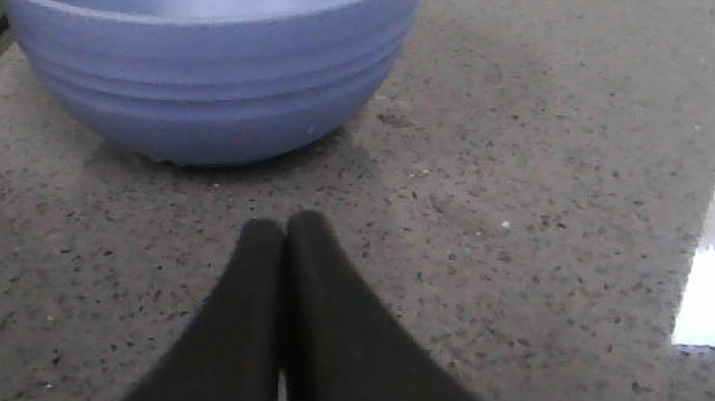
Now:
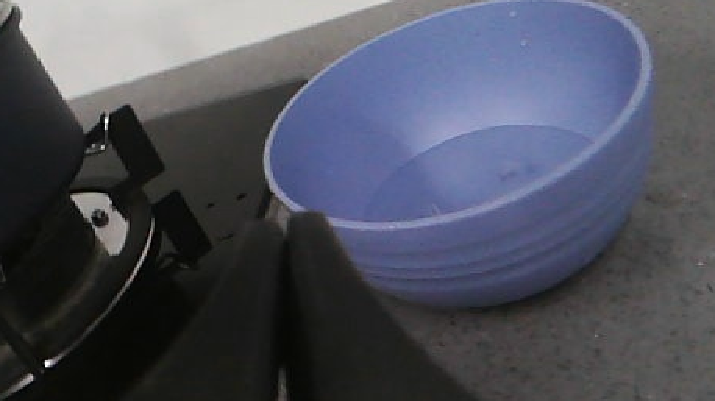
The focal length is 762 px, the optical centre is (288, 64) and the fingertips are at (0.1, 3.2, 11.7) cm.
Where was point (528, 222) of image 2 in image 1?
[260, 54]
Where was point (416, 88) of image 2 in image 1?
out of view
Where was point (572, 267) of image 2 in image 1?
[294, 138]
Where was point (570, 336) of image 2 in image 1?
[268, 211]
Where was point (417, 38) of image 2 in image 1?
out of view
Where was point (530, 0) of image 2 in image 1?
out of view
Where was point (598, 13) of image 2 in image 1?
out of view
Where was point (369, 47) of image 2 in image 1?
out of view
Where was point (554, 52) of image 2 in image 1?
out of view
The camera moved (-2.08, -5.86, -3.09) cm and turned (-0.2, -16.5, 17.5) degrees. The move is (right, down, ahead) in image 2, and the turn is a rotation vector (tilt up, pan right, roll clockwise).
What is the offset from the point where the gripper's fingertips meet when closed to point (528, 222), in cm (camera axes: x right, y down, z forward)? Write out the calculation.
In image 1: (260, 54)
Lens distortion: small
With the camera's turn undone = (260, 54) rotated by (0.2, 16.5, -17.5) degrees = (478, 26)
Disparity in y = 26 - 222 = -196 px
Pixels from centre = 26 - 64 = -38 px
Depth = (focal length * move down - pixels from centre * move ahead) / disparity = (762 * (-5.86) - (-38) * (-3.09)) / (-196) = (-4465.32 - 117.42) / (-196) = -4582.74 / (-196) = 23.4 cm
Right of the camera = (x - centre x) * depth / focal length = (528 - 288) * 23.4 / 762 = 7.4 cm
Down from the camera = (y - centre y) * depth / focal length = (222 - 64) * 23.4 / 762 = 4.9 cm
Offset = (right, down, depth) - fingertips = (7.4, 4.9, 23.4) - (0.1, 3.2, 11.7) = (7.3, 1.7, 11.7) cm
Is that point where the fingertips would close? no
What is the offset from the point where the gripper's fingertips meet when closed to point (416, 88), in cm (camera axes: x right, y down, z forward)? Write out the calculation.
In image 1: out of view, so can't triangulate
Depth ≈ 36.2 cm
Right of the camera = (x - centre x) * depth / focal length = (416 - 288) * 36.2 / 762 = 6.1 cm
Down from the camera = (y - centre y) * depth / focal length = (88 - 64) * 36.2 / 762 = 1.1 cm
Offset = (right, down, depth) - fingertips = (6.1, 1.1, 36.2) - (0.1, 3.2, 11.7) = (6.0, -2.1, 24.5) cm
Is that point where the fingertips would close? no
